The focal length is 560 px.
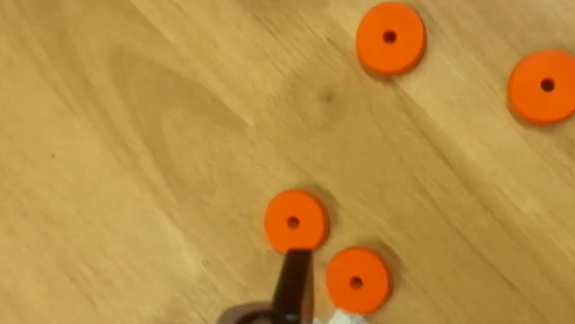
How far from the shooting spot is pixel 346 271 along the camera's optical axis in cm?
30.2

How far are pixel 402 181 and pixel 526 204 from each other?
0.219 ft

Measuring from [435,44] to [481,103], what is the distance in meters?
0.04

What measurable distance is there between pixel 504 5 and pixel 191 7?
0.18m

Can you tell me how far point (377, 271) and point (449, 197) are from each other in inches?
2.20

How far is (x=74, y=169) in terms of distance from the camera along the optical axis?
0.37 meters

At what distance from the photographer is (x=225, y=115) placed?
0.34 m

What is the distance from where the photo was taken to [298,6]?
0.32 metres

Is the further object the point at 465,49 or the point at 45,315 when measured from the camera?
the point at 45,315

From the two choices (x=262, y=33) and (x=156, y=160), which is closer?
(x=262, y=33)

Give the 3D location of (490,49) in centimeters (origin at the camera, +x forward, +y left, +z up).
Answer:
(28.5, -10.6, 5.9)

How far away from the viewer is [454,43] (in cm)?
29.1

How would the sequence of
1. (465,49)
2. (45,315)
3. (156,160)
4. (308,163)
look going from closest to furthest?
(465,49)
(308,163)
(156,160)
(45,315)

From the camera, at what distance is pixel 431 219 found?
29.7cm

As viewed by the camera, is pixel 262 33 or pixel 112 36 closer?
pixel 262 33

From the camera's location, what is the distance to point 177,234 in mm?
347

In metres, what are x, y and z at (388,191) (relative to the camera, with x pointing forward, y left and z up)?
(0.304, -0.056, -0.016)

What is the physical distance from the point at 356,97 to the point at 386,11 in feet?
0.16

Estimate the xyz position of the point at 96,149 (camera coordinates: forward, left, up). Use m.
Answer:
(0.363, 0.117, 0.007)

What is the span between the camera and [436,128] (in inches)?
11.62

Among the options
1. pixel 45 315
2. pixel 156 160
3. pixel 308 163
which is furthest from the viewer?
pixel 45 315

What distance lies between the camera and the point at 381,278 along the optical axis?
29.6 centimetres

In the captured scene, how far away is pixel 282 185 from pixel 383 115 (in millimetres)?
71
